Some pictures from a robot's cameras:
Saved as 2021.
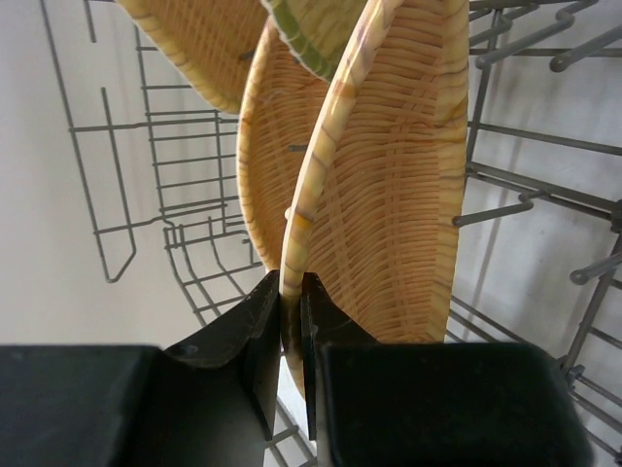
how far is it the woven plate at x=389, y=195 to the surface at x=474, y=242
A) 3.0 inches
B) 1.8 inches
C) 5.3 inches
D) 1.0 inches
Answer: C
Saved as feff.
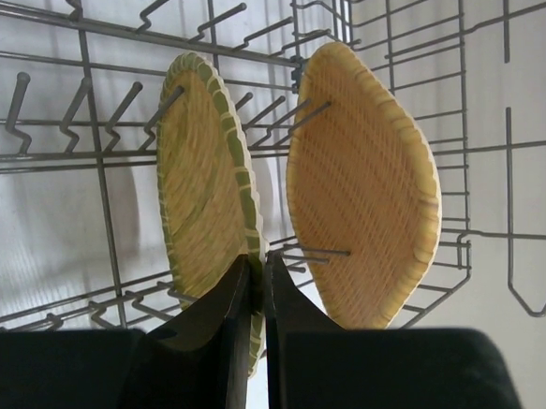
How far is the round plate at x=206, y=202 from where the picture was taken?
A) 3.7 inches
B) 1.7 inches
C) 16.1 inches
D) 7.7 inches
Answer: D
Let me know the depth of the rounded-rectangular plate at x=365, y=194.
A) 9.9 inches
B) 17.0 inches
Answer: A
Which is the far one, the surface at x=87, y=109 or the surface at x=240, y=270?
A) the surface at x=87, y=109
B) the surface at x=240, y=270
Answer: A
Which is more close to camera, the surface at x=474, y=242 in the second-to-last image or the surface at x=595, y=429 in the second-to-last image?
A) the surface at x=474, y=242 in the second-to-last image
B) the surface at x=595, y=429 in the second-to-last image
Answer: B
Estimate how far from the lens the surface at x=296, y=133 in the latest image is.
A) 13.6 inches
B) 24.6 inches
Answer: A
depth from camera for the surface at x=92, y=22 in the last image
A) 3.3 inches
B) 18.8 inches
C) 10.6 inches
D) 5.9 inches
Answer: C
